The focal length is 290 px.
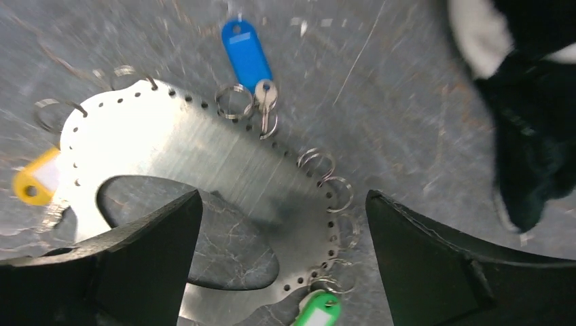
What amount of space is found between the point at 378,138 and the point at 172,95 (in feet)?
0.451

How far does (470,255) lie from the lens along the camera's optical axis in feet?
0.230

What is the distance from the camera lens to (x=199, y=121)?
0.177 metres

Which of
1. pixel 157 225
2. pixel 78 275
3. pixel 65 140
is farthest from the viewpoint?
pixel 65 140

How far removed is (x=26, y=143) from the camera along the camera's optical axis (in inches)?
6.13

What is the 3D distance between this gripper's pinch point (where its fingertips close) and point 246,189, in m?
0.040

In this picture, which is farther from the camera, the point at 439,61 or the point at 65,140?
the point at 439,61

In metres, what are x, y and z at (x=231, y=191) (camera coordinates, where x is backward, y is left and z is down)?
(-0.180, 0.034, 0.017)

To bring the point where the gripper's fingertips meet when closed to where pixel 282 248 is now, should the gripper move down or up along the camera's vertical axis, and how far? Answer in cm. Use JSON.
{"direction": "down", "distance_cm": 3.7}

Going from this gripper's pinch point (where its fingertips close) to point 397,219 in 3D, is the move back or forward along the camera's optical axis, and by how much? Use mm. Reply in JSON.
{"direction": "back", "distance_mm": 41}

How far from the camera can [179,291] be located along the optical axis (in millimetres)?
119

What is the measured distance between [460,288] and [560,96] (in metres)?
0.196

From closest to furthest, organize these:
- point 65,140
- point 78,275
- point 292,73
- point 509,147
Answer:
point 78,275 < point 65,140 < point 292,73 < point 509,147

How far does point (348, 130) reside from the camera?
7.90 inches

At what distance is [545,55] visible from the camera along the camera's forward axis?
0.168 m

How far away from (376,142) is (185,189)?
5.15 inches

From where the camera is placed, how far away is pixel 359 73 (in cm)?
20.4

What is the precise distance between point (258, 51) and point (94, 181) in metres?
0.122

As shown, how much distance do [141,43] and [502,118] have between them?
255 millimetres

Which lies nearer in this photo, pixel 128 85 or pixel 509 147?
pixel 128 85

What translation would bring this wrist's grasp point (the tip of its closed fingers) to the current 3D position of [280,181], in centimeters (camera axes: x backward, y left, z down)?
(-3.9, 0.2, -0.5)

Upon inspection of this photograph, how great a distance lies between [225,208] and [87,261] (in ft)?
0.372

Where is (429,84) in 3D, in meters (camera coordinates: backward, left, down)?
(-0.218, -0.107, -0.059)

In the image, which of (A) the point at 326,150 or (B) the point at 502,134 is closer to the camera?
(A) the point at 326,150

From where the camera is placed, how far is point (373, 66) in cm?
20.7

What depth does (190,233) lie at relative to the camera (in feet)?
0.436

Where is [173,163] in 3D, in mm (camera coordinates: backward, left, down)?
(-173, 67, 0)
